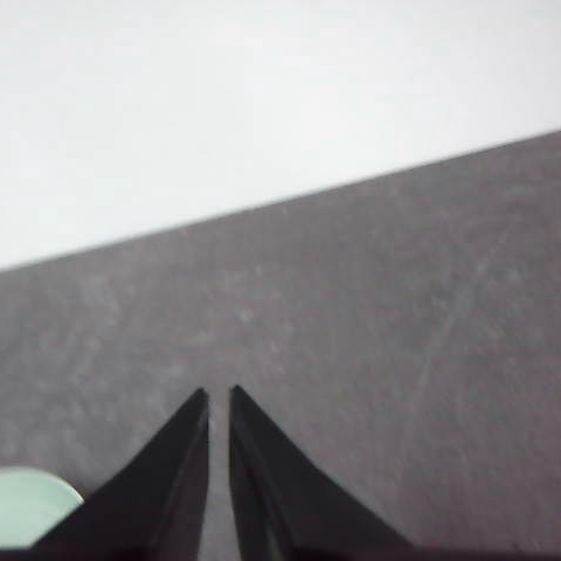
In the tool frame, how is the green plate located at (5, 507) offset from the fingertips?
14.1 cm left, then 19.7 cm down, then 16.9 cm forward

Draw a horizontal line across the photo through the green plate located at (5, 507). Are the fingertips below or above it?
above

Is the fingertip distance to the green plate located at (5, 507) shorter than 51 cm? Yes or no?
yes

